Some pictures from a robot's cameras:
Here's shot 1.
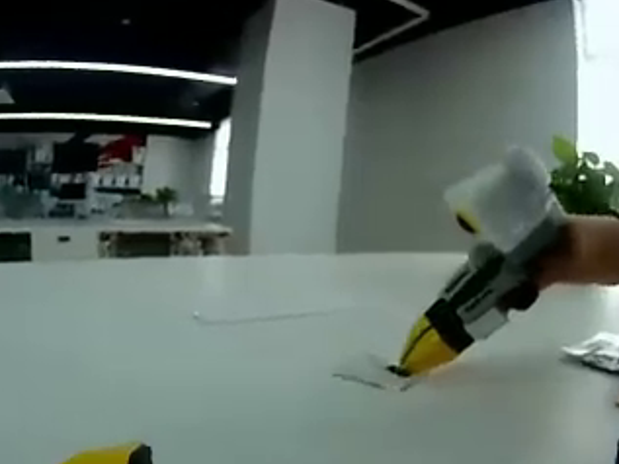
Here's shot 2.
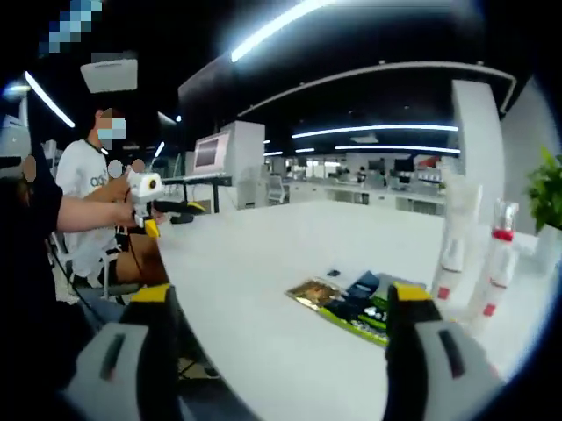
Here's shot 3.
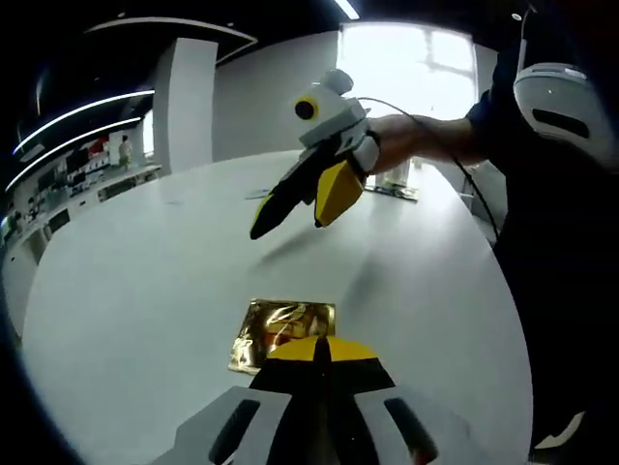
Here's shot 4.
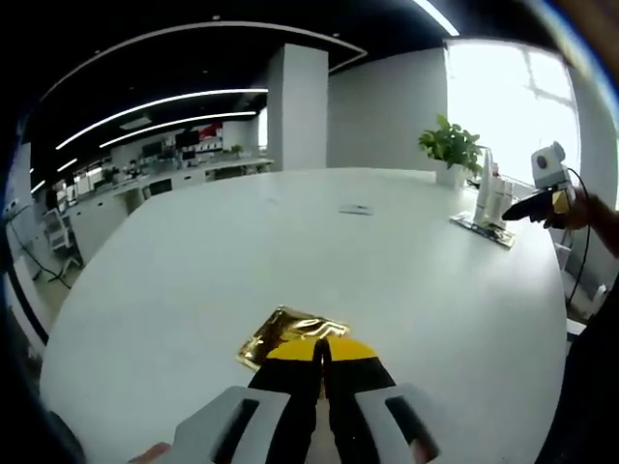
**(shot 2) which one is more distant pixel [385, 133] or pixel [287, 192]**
Pixel [385, 133].

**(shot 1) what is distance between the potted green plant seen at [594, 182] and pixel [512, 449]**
88.4 cm.

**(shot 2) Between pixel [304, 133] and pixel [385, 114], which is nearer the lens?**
Pixel [385, 114].

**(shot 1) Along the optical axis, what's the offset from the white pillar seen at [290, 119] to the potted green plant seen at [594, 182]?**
-202.8 cm.

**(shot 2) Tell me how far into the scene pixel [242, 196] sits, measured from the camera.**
489.9 cm.

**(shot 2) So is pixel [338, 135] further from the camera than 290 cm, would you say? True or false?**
True.

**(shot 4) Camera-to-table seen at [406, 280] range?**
20.3 cm.

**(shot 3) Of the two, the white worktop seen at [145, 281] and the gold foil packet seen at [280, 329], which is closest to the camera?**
The gold foil packet.

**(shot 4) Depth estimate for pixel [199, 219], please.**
37.2 cm.

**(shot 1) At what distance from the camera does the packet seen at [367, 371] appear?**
33.9 cm.

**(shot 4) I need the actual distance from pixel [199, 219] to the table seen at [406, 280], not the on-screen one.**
39.1 cm.

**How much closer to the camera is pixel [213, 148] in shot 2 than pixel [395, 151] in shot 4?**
153.9 cm.

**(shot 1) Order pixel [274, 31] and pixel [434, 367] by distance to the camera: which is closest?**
Pixel [434, 367].

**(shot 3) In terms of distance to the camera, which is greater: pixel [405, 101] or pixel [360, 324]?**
Pixel [405, 101].

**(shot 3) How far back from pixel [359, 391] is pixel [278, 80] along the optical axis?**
212.3 cm.

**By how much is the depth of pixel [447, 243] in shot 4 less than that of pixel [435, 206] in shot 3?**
12.3 cm.

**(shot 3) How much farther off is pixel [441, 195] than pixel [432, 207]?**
10.9 cm.

